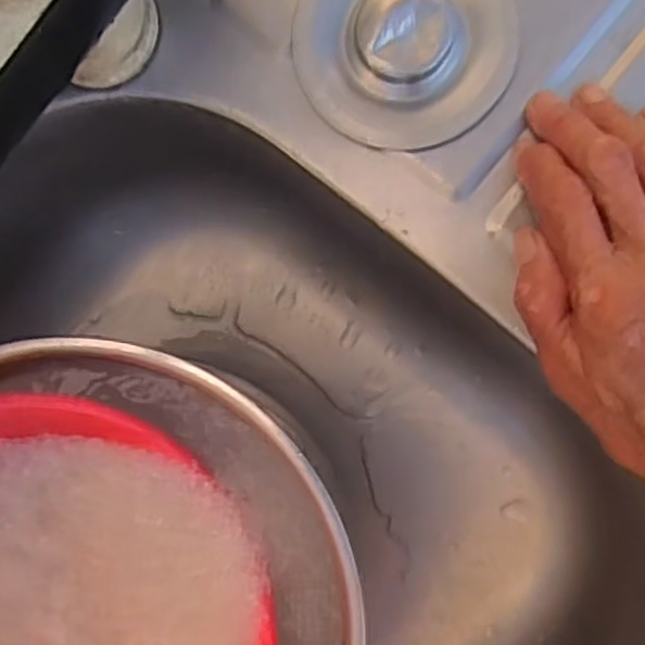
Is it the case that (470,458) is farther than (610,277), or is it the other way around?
(470,458)

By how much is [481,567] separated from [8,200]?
1.028ft

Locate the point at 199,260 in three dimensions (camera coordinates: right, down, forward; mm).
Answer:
(-69, -35, 438)

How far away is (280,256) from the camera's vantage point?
1.415 ft

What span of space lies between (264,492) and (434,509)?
130mm

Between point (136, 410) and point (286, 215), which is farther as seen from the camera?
point (286, 215)

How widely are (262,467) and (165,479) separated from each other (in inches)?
1.61

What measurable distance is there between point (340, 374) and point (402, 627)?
0.15 metres

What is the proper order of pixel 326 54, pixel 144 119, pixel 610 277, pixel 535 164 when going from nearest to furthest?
pixel 610 277 → pixel 535 164 → pixel 326 54 → pixel 144 119

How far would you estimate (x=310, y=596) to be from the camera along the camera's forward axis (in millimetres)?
338

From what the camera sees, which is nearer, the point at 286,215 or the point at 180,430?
the point at 180,430

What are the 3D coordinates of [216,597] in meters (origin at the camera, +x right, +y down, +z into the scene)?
(-0.045, 0.117, 0.330)

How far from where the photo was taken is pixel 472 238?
0.30 metres

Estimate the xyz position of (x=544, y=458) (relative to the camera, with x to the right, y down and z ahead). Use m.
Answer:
(0.115, 0.071, 0.396)

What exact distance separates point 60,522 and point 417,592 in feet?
0.66

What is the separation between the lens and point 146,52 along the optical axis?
310 mm

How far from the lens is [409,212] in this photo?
0.985 feet

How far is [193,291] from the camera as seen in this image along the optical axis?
0.44m

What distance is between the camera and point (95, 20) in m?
0.27

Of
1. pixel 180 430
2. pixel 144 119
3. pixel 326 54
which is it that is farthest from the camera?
pixel 144 119

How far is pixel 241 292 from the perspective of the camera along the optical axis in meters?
0.44

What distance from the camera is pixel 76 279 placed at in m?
0.44
